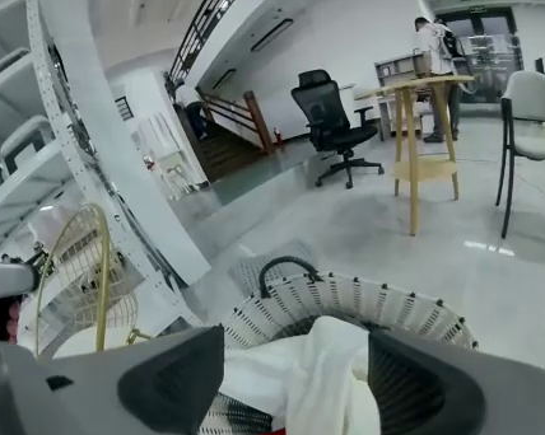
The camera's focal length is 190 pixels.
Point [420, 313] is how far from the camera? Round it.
Around 9 in.

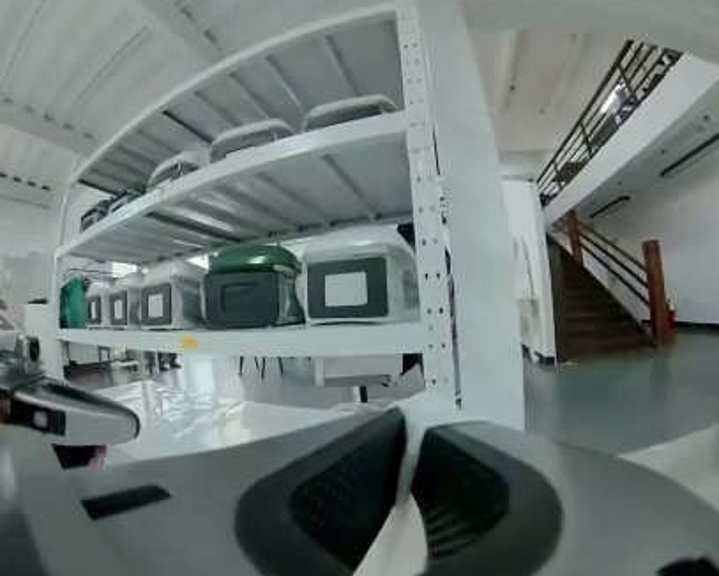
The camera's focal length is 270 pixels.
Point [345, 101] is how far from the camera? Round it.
Around 27 in.

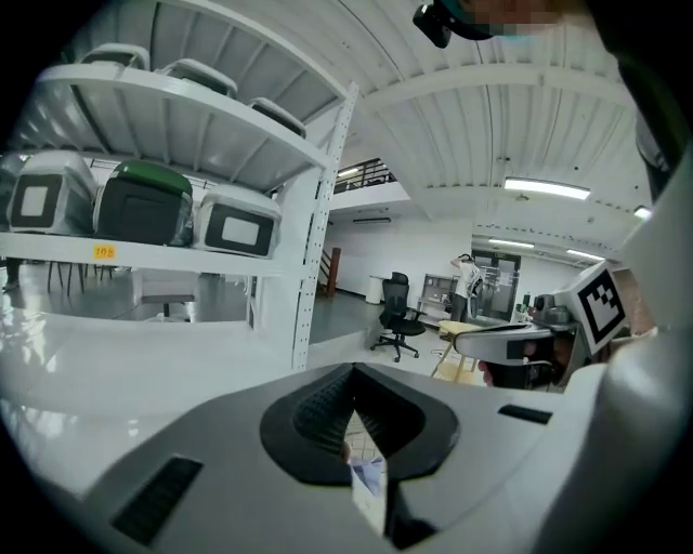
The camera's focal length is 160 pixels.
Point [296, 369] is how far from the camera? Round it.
Around 23 in.

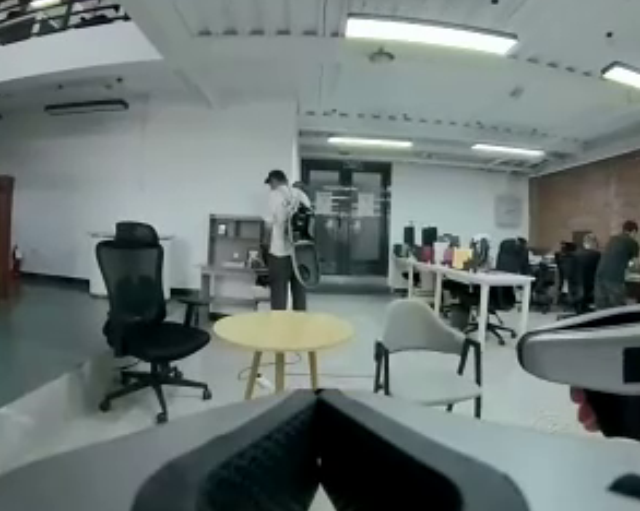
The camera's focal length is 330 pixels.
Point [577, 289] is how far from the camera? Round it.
Around 144 in.

